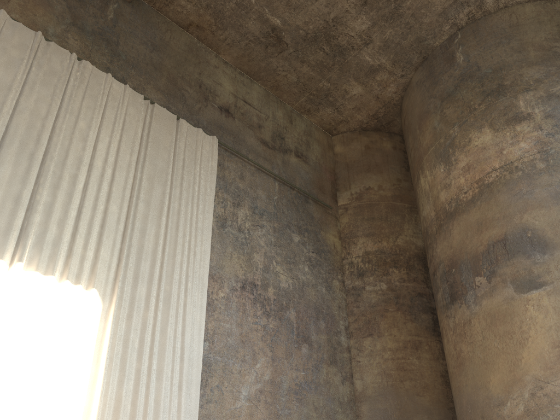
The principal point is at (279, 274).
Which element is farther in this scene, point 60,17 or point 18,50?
point 60,17

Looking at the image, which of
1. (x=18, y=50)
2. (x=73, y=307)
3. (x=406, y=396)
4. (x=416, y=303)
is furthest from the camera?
(x=416, y=303)

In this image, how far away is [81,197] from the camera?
7.43 meters

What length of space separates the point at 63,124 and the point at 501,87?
8340 millimetres

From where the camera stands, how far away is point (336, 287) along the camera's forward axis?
11.3 meters

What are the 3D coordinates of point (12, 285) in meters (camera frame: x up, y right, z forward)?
(-0.14, -3.41, 6.12)

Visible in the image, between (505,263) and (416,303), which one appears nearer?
(505,263)

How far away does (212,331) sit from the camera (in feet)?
27.3

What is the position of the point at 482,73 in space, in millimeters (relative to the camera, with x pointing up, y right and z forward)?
(4278, 4303, 10207)

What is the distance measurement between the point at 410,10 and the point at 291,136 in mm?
3906

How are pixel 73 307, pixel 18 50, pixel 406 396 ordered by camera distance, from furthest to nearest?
pixel 406 396 > pixel 18 50 > pixel 73 307

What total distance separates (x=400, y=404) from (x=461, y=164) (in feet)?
16.7

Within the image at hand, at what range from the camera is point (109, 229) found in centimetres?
749

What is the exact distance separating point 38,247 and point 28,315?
101cm

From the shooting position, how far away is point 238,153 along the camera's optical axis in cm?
1052

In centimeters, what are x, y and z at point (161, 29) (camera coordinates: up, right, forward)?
(536, -260, 1050)

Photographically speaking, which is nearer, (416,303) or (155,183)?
(155,183)

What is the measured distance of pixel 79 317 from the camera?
6.68m

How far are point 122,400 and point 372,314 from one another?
6.20 m

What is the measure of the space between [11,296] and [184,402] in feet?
9.18

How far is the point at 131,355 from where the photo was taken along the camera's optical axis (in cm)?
694

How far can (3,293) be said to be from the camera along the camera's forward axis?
610 cm

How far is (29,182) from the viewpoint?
6.88m
